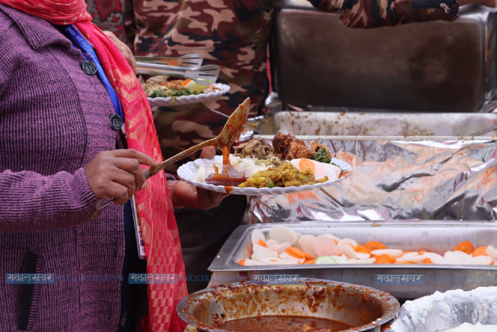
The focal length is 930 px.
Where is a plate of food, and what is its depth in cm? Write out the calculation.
Pixel: (266, 167)
Opposite edges: (179, 174), (347, 163)
Span in pixels = √((347 - 179)² + (174 - 163)²) = 168 px
Actual span ≈ 24.3 cm
Depth = focal length · actual span / span in pixels = 930 · 24.3 / 168 = 134.5 cm
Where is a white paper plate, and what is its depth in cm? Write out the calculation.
Pixel: (195, 164)
Opposite edges: (179, 176), (347, 176)
Span in pixels = 347 - 179 = 168 px
Actual span ≈ 23.9 cm
Depth = focal length · actual span / span in pixels = 930 · 23.9 / 168 = 132.3 cm
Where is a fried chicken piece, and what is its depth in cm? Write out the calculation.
Pixel: (255, 149)
Opposite edges: (233, 149), (273, 150)
Span in pixels = √((273 - 233)² + (150 - 149)²) = 40 px
Actual span ≈ 6.4 cm
Depth = focal length · actual span / span in pixels = 930 · 6.4 / 40 = 148.8 cm
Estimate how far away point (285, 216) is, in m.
1.924
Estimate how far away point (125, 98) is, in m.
1.294
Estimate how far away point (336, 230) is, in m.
1.844
